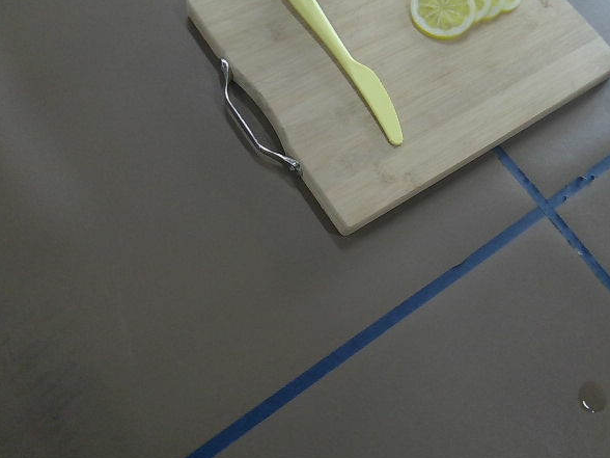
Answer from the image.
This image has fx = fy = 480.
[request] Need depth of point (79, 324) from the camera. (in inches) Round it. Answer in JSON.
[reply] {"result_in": 13}
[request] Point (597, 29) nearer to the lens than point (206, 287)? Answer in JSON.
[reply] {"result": false}
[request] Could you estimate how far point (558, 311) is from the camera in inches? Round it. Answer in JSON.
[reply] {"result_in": 15}
